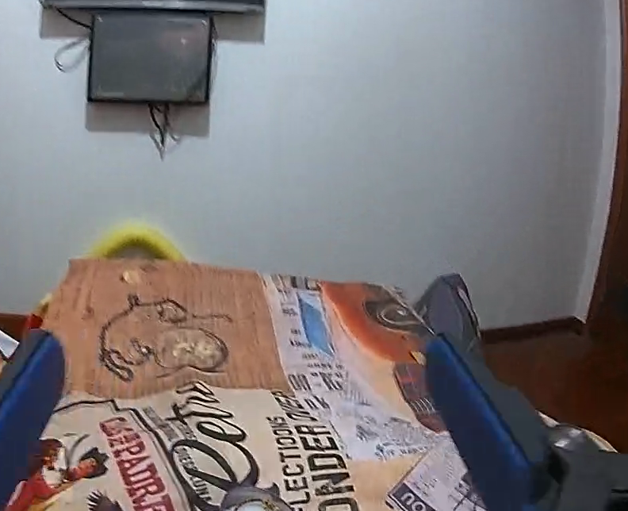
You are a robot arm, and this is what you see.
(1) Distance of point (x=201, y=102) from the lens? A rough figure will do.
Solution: 1.5 meters
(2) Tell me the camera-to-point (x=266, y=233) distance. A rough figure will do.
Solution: 1.7 meters
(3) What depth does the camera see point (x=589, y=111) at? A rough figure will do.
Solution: 2.0 meters
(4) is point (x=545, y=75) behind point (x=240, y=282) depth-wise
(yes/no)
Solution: yes
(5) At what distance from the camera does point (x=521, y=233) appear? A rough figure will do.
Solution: 2.1 meters
